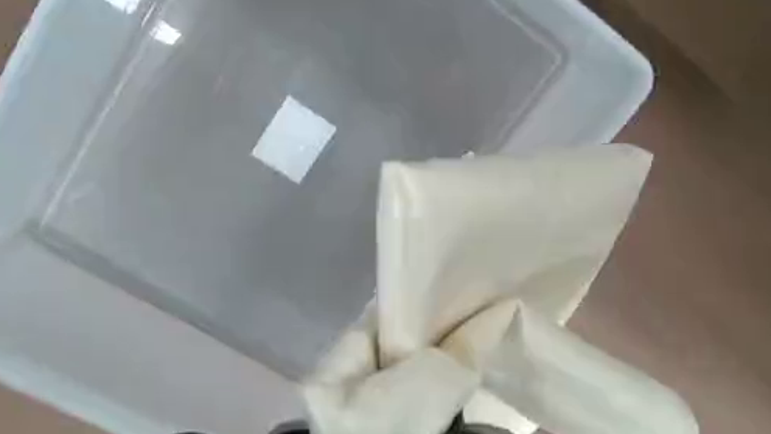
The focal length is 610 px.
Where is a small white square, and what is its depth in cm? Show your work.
Pixel: (296, 137)
Opposite edges: (274, 168), (313, 110)
Size in pixels = sqrt((313 - 274)^2 + (168 - 110)^2) = 70 px
Real size ≈ 4.5 cm
Distance = focal length * real size / size in pixels = 610 * 4.5 / 70 = 39.2 cm
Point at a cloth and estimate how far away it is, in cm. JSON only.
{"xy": [493, 243], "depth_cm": 17.4}
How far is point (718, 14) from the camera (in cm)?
36.7
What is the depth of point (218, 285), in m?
0.411
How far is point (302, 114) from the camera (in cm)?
37.5
